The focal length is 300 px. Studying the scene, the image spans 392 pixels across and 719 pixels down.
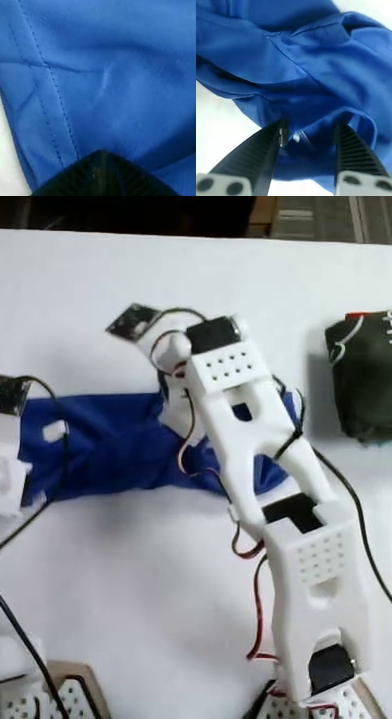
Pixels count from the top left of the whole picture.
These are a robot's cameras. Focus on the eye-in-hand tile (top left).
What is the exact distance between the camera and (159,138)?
0.122 metres

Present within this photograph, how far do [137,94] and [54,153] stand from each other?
0.138 ft

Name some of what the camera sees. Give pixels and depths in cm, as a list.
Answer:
- blue shirt (162, 52): 12.0 cm

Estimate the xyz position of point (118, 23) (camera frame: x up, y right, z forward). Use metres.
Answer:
(0.029, 0.008, 0.118)

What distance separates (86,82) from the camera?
124 mm

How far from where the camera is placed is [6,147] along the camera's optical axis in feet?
0.445

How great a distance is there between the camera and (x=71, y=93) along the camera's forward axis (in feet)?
0.408

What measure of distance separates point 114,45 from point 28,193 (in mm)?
77

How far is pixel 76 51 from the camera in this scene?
123mm

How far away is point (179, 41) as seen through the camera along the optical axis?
11.7 centimetres

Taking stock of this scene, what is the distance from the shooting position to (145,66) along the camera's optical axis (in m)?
0.122

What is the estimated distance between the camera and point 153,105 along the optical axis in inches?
4.77

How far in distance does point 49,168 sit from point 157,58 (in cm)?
6.3

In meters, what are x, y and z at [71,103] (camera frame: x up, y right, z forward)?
(-0.002, -0.011, 0.125)
